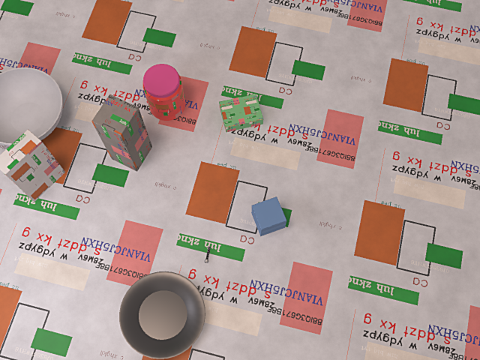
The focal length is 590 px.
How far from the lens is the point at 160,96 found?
1.280 m

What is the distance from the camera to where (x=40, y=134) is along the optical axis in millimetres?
1365

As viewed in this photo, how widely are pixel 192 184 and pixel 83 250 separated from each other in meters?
0.277

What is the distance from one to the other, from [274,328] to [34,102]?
2.506ft

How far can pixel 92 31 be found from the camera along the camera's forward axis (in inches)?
58.14

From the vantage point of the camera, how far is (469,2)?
1505mm

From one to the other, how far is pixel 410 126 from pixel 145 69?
64.9 centimetres

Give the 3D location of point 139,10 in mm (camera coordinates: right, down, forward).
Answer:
(-256, -431, 1499)

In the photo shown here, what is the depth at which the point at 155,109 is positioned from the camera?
1.338 meters

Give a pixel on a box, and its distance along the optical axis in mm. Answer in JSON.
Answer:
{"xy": [30, 165], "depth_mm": 1208}

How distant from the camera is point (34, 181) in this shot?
1260mm

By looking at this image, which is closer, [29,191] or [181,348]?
[181,348]

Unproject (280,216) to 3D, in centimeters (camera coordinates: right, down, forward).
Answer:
(8.5, 7.7, 124.7)

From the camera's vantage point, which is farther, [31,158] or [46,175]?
[46,175]

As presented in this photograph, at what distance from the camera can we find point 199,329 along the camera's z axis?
3.962ft

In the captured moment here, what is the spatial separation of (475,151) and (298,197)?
0.426 meters

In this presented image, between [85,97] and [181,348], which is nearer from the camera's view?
[181,348]

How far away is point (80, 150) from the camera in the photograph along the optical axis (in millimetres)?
1364
